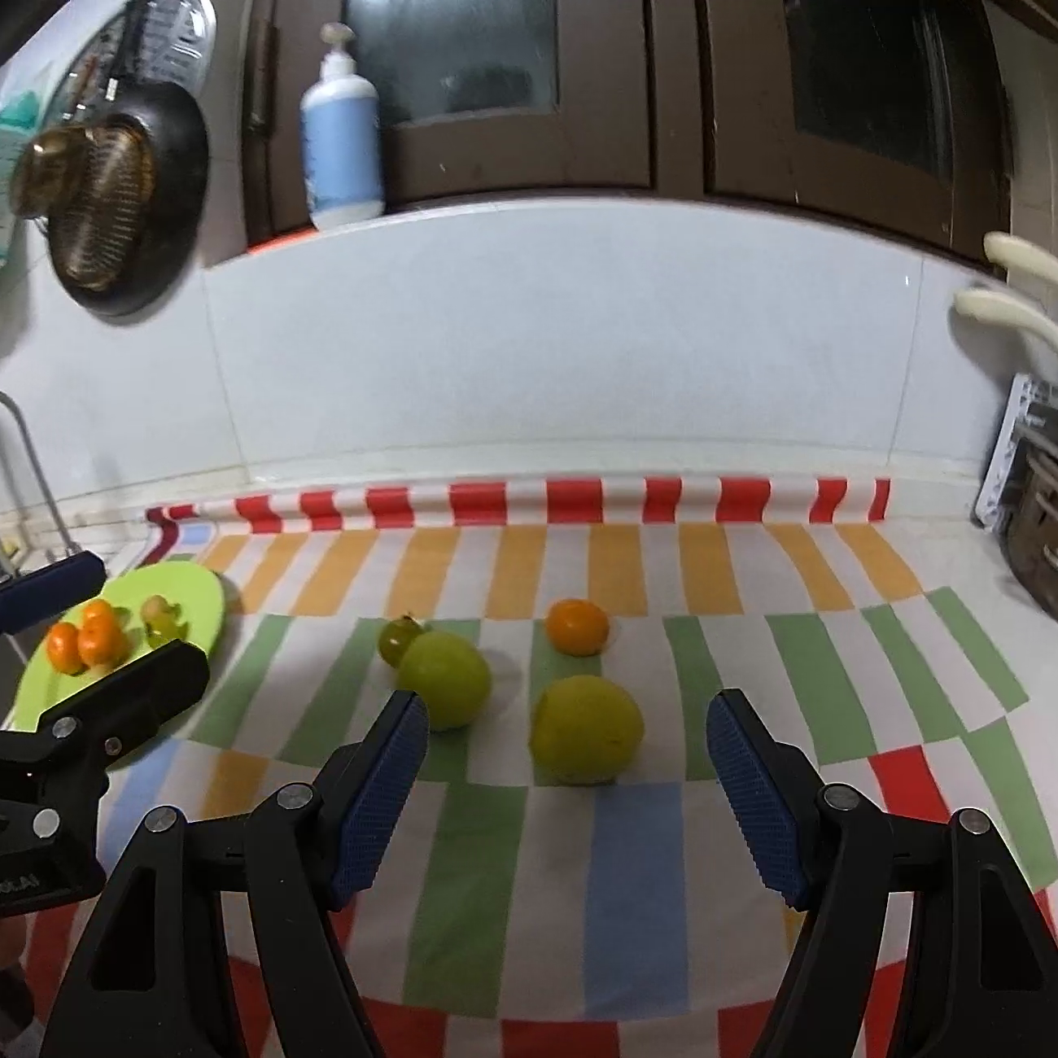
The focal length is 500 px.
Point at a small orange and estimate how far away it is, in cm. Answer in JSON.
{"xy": [577, 627], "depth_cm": 27.3}
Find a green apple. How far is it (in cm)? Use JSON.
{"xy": [444, 680], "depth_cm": 22.0}
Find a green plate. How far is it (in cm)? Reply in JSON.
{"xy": [194, 603], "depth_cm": 30.2}
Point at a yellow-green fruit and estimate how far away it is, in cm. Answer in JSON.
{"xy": [587, 729], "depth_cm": 19.7}
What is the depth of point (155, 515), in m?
0.385
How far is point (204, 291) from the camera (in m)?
0.291
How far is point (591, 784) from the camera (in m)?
0.215
